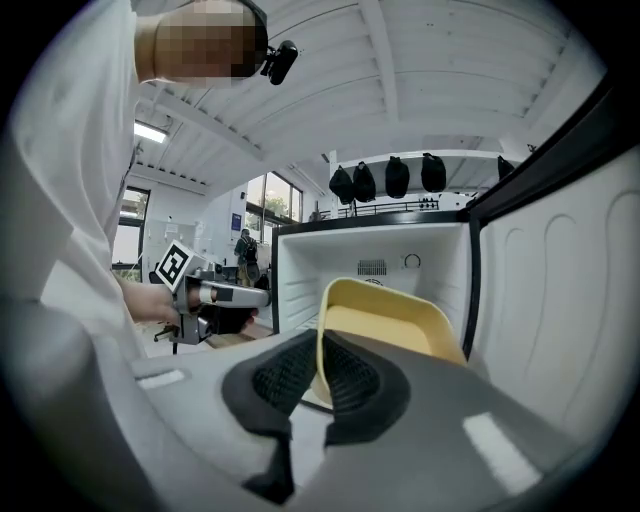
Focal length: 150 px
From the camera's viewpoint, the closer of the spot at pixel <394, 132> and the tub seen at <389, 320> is the tub seen at <389, 320>.
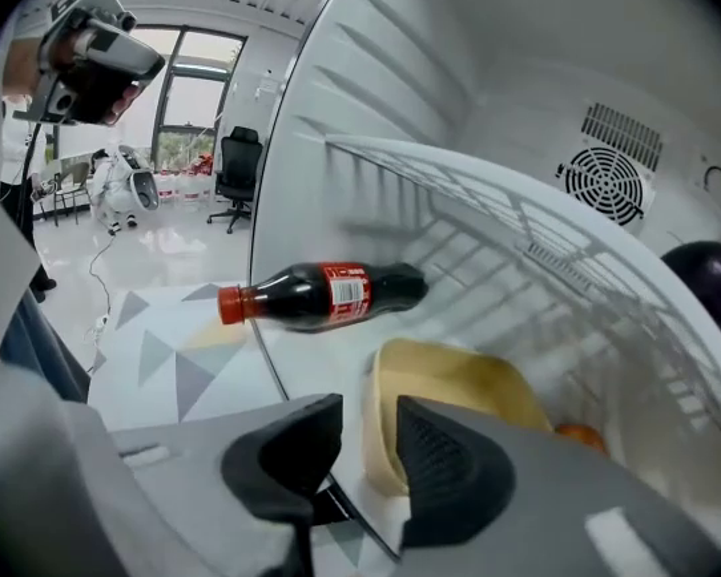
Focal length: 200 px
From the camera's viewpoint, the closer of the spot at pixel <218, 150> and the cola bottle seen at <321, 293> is the cola bottle seen at <321, 293>.
